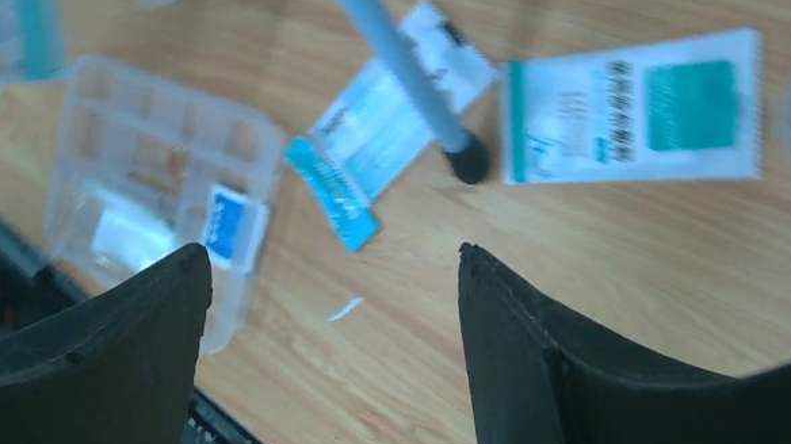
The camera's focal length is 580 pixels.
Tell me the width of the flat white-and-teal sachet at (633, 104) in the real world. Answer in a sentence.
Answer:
That'd be about 0.057 meters.
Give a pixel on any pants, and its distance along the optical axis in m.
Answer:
This photo doesn't show any pants.
